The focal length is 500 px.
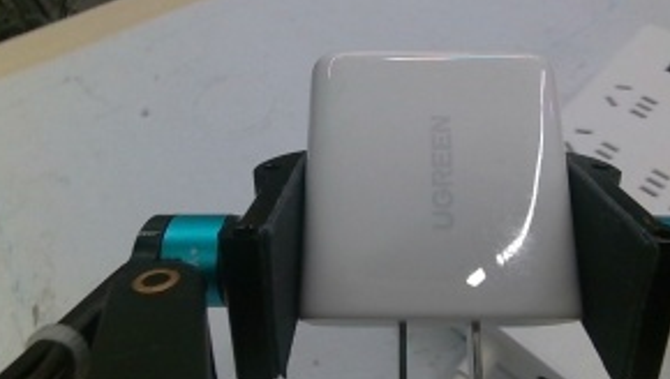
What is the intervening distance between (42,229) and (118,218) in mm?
40

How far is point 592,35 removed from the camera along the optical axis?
0.321m

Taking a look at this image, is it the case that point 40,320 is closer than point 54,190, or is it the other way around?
point 40,320

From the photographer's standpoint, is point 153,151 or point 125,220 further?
point 153,151

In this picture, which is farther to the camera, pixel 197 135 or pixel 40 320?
pixel 197 135

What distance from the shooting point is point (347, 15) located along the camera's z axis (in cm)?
36.4

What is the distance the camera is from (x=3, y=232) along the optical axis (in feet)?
0.927

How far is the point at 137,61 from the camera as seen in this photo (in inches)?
14.14

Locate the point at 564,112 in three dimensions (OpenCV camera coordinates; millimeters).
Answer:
(117, -39, 244)

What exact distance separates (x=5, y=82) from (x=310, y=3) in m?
0.216

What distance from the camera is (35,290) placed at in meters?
0.258

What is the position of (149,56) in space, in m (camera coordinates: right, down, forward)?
(-0.128, -0.092, 0.361)

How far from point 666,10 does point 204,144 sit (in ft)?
1.070

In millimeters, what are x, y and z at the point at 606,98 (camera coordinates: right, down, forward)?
(141, -47, 246)

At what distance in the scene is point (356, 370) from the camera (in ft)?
0.698

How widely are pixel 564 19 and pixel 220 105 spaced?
241 millimetres

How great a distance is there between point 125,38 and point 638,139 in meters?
0.344

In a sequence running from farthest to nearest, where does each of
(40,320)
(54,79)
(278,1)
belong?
(278,1) → (54,79) → (40,320)

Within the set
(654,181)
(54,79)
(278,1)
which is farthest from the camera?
(278,1)

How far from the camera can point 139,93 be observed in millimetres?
338

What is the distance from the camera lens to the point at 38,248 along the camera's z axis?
0.273m

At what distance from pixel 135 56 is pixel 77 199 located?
0.401 feet

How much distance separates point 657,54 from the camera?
26.1 cm
